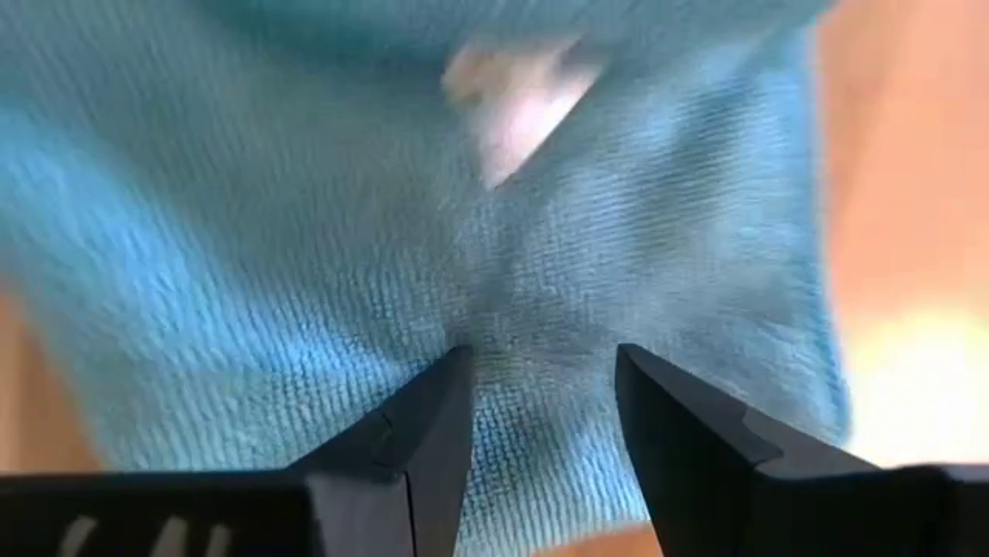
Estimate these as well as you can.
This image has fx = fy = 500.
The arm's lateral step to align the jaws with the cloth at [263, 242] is 5.9 cm to the left.
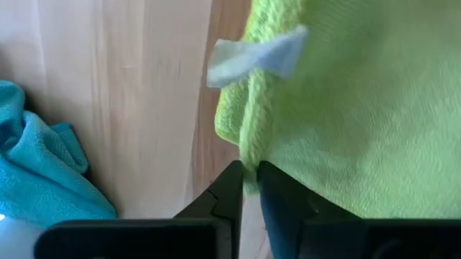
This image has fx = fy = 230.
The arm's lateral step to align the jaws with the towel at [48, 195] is 14.8 cm to the left.
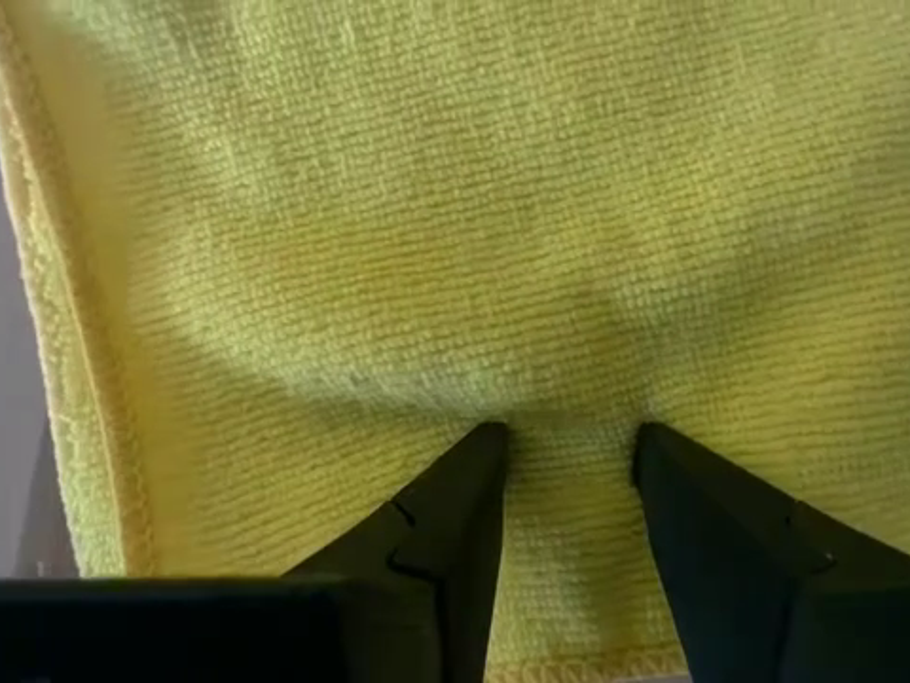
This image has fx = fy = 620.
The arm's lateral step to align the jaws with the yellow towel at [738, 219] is 2.4 cm to the right.
